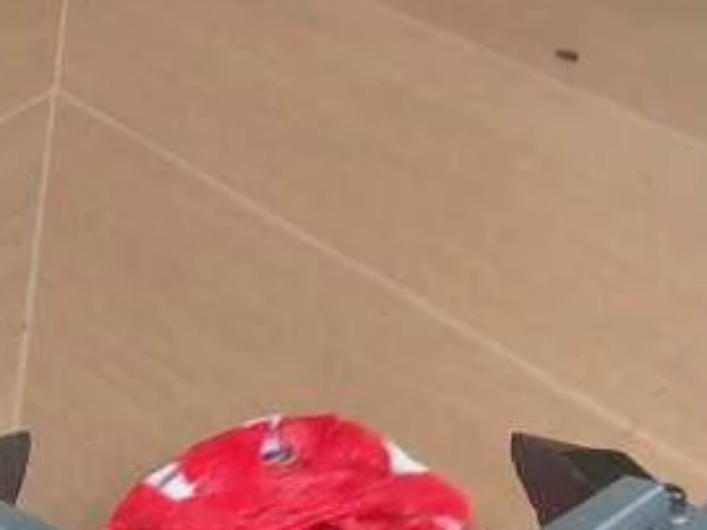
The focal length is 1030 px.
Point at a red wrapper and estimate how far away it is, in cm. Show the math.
Position in the image: (288, 484)
Endpoints: (139, 481), (446, 478)
Size in pixels = sqrt((446 - 139)^2 + (481 - 478)^2) = 307 px
Physical size ≈ 7.4 cm
Distance = focal length * physical size / size in pixels = 1030 * 7.4 / 307 = 24.8 cm
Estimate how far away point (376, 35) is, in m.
0.445
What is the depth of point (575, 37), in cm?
44.7
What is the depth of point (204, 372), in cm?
30.7
